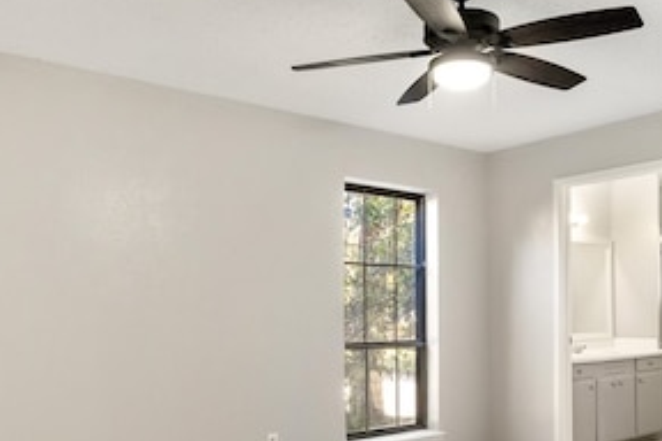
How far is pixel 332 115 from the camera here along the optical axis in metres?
4.73

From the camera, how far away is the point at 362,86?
13.3ft

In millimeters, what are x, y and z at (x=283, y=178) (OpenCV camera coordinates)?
(-302, -263, 4562)

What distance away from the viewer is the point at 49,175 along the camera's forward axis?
12.2 ft

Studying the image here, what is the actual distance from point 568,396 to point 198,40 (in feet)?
12.2

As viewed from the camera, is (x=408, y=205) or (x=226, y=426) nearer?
(x=226, y=426)

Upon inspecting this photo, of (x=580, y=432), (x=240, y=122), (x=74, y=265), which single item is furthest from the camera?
(x=580, y=432)

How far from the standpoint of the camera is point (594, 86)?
4.06 metres

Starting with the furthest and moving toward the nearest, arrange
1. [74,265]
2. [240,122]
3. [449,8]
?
1. [240,122]
2. [74,265]
3. [449,8]

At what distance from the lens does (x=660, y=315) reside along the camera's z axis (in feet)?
22.2

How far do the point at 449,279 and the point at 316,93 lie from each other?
2.00 metres

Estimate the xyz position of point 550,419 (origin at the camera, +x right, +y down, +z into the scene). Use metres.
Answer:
(1.74, 1.57, 5.00)

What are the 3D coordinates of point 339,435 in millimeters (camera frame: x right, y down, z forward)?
(64, 1530, 4552)

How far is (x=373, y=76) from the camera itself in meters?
3.90

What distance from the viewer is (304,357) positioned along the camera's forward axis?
176 inches

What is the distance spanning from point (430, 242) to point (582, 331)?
256cm

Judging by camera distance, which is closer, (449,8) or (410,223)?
(449,8)

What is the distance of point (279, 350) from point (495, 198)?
7.95 ft

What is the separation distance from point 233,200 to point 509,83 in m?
1.83

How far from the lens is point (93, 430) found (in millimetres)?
3634

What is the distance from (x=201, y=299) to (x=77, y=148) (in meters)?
1.10

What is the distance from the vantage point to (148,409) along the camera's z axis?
12.5 ft

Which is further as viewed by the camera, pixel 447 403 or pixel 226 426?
pixel 447 403
